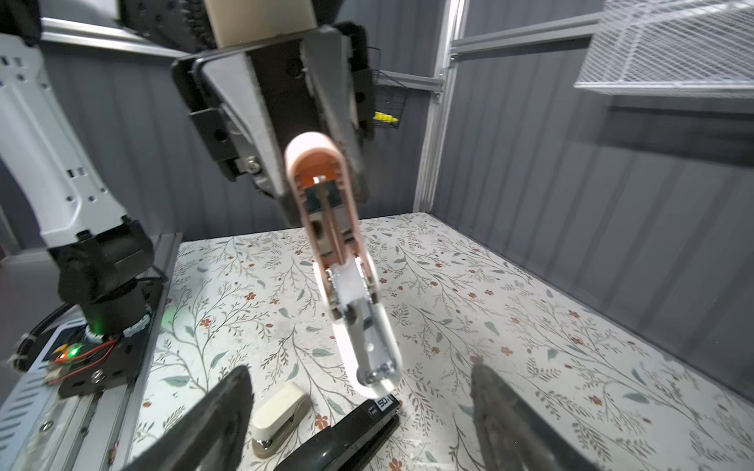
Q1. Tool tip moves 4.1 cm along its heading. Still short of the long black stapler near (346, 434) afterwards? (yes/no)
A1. yes

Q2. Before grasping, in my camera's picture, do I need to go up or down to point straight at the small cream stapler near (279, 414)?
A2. down

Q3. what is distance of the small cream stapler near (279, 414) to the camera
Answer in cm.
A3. 26.3 cm

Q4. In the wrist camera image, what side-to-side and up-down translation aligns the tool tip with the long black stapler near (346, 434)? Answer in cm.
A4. left by 1.3 cm, down by 17.6 cm

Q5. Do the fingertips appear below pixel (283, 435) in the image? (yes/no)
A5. no

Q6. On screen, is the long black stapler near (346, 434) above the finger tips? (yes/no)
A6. no

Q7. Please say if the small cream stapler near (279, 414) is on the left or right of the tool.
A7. left

